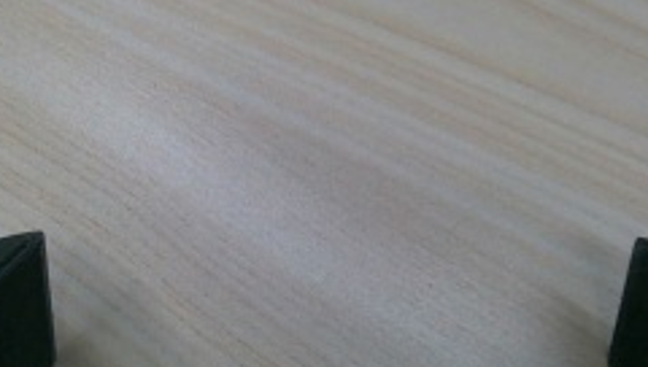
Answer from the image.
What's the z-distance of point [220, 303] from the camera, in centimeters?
Roughly 10.0 centimeters from the viewpoint.
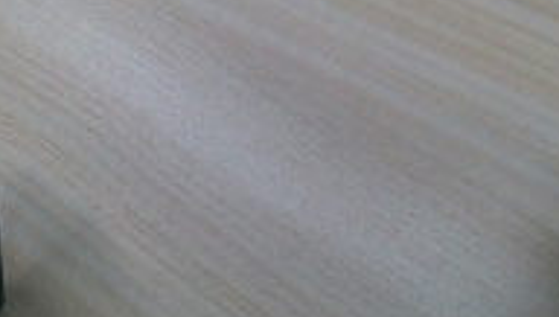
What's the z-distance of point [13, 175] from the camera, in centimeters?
Roughly 10.5 centimeters from the viewpoint.
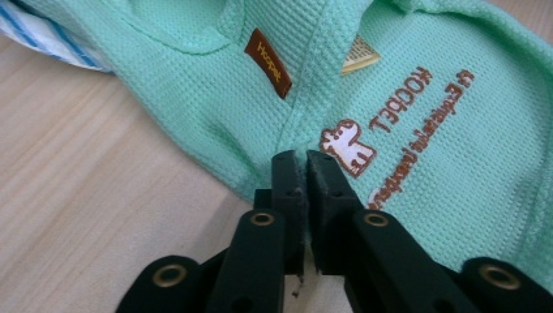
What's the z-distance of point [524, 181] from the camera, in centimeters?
Roughly 11.3 centimeters from the viewpoint.
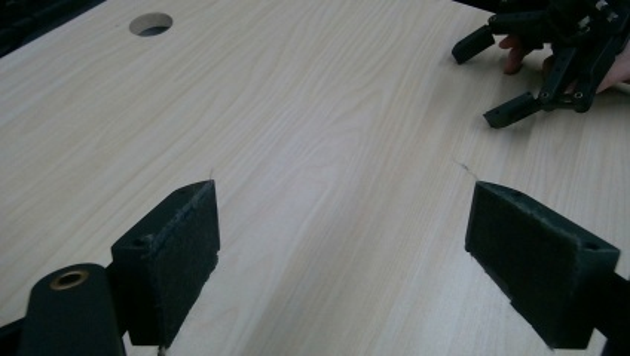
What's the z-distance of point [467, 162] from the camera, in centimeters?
Roughly 28.1 centimeters from the viewpoint.
